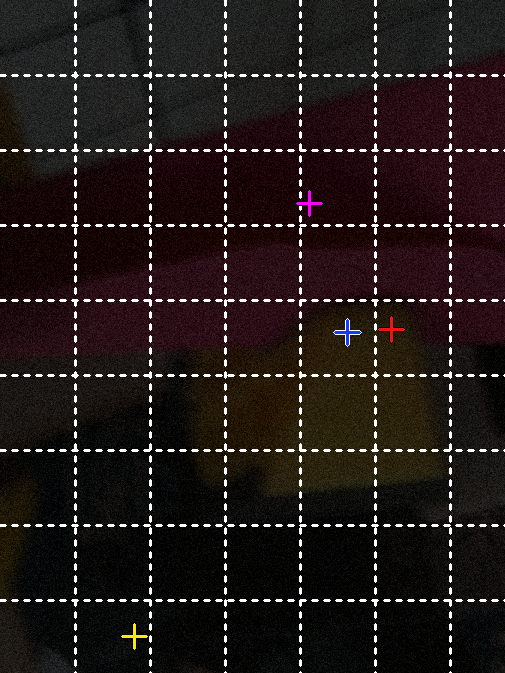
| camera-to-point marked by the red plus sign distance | 10.4 centimeters. |
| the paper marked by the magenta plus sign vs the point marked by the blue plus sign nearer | The paper marked by the magenta plus sign. |
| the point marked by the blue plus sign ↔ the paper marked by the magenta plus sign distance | 3.1 centimeters. |
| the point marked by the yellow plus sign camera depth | 24.5 centimeters. |
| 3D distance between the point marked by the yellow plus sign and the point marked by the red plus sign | 19.4 centimeters. |
